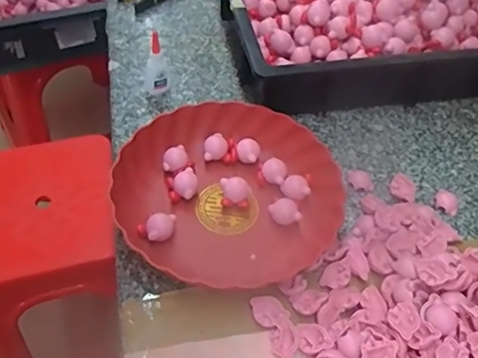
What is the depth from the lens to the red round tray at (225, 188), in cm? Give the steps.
Edge pixels: (110, 194), (345, 194)
Real size across the view ≈ 26.1 cm
Size in the image = 345 - 110 = 235 px
Focal length ≈ 500 px
Distance from the camera = focal length × real size / size in the image = 500 × 26.1 / 235 = 55.5 cm
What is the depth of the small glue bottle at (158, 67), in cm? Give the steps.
Edge pixels: (155, 30), (155, 95)
Real size across the view ≈ 8.5 cm
Size in the image = 95 - 30 = 65 px
Distance from the camera = focal length × real size / size in the image = 500 × 8.5 / 65 = 65.4 cm
